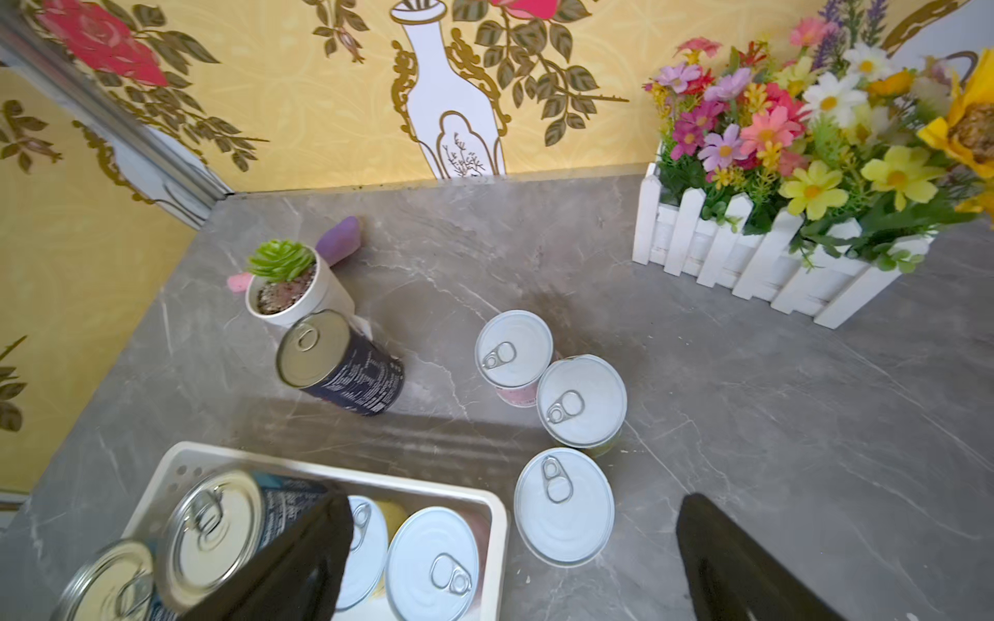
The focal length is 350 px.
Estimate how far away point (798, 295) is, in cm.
33.0
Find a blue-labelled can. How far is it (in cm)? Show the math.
Pixel: (329, 360)
Edges: (284, 336), (401, 387)
Size in the image = √((401 - 284)² + (387 - 336)²) = 128 px
Actual size ≈ 12.6 cm
Depth = focal length × actual size / size in the image = 350 × 12.6 / 128 = 34.5 cm
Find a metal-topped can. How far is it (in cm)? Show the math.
Pixel: (564, 499)
Edges: (514, 507), (614, 507)
Size in the image = 614 - 514 = 100 px
Actual size ≈ 7.5 cm
Depth = focal length × actual size / size in the image = 350 × 7.5 / 100 = 26.2 cm
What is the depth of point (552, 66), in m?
0.417
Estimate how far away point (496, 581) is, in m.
0.234
